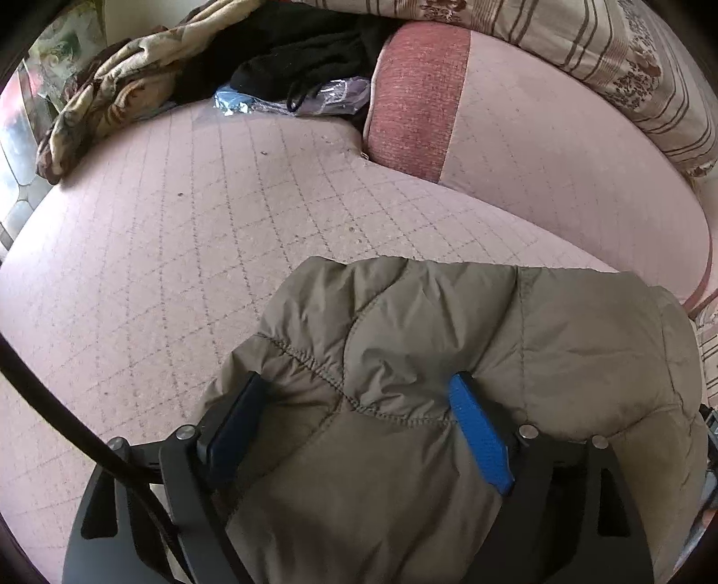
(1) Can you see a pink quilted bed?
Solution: yes
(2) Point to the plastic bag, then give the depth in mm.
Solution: column 272, row 105, 289 millimeters
